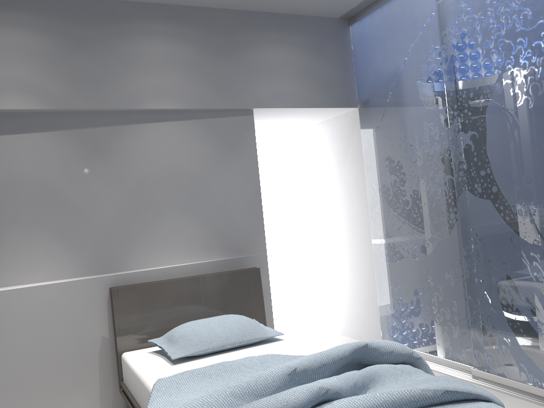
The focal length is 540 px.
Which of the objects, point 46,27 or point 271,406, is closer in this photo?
point 271,406

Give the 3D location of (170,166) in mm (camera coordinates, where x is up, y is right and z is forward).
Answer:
(266, -724, 3827)

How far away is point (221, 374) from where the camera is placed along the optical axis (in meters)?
2.49

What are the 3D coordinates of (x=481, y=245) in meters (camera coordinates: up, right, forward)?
(-0.26, 1.30, 3.39)

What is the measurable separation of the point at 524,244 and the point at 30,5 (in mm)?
3342

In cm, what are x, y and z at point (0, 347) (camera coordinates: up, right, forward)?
(-84, -158, 313)

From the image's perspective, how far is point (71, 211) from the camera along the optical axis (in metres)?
3.53

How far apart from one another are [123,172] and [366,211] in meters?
2.02

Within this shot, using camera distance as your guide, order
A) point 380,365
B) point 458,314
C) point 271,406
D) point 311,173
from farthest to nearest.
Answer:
point 311,173, point 458,314, point 380,365, point 271,406

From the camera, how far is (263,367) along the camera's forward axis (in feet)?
8.51

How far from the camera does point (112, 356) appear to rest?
11.3 feet

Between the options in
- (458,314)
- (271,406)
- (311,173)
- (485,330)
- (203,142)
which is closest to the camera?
(271,406)

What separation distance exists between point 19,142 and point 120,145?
2.08 ft

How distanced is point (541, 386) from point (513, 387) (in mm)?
202

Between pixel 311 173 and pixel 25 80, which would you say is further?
pixel 311 173

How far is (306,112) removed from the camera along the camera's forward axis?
14.7 feet

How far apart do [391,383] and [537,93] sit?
5.84 ft

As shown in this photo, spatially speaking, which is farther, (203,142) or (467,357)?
(203,142)

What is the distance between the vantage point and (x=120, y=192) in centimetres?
367

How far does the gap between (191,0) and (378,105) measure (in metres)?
1.62

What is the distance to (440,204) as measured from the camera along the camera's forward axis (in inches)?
146

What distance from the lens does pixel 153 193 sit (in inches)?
148

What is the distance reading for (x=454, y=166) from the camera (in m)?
3.53
